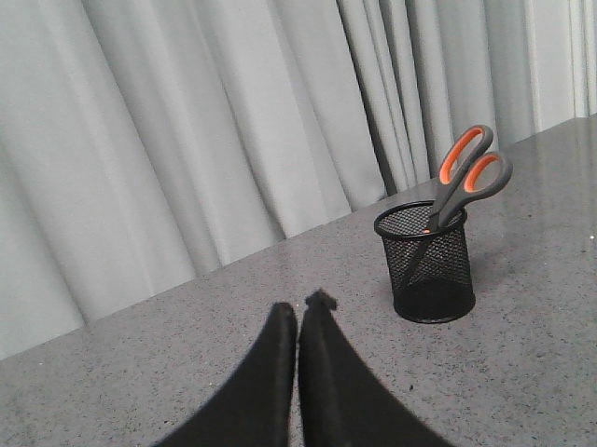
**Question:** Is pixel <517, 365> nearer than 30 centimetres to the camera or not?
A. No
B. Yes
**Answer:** A

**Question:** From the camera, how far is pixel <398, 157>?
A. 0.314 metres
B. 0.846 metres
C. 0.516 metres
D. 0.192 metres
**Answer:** B

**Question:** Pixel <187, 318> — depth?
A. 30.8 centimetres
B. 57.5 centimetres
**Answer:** B

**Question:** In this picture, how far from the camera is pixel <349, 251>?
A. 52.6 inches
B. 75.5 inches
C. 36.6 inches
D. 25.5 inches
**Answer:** D

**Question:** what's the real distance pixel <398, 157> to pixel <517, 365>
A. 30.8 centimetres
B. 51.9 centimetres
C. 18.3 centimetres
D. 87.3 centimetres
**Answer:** B

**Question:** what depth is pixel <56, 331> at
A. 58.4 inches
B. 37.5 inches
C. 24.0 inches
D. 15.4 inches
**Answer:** C

